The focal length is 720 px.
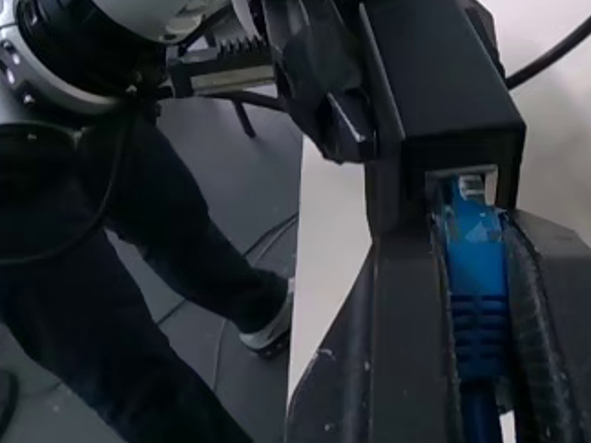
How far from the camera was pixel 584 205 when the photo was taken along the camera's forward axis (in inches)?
9.92

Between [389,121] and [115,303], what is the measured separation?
0.870 meters

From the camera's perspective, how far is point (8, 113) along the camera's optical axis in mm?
316

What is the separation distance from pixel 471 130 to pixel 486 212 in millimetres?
15

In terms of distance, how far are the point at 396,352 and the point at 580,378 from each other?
0.65 inches

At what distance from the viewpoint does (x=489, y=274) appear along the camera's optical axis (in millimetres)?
83

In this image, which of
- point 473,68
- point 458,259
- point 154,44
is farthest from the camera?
point 154,44

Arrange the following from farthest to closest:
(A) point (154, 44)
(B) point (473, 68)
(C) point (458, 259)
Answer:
(A) point (154, 44), (B) point (473, 68), (C) point (458, 259)

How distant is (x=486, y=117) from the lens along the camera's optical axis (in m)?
0.106

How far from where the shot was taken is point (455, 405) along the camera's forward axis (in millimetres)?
62

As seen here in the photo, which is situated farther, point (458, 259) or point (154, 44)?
point (154, 44)

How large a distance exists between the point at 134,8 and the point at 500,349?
0.778 feet

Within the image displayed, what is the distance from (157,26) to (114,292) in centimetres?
69.7

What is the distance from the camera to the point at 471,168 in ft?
0.356

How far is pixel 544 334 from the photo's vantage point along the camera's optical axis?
67 millimetres

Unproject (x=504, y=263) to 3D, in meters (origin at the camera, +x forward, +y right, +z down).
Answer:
(0.084, 0.025, 0.005)

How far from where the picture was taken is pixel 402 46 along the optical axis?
12.2 centimetres

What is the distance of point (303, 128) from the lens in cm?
14.0

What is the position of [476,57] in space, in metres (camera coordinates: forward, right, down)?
(0.117, 0.031, -0.028)

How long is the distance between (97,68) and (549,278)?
0.265m

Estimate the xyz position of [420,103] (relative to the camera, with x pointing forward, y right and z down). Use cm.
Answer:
(11.0, 2.0, -1.9)
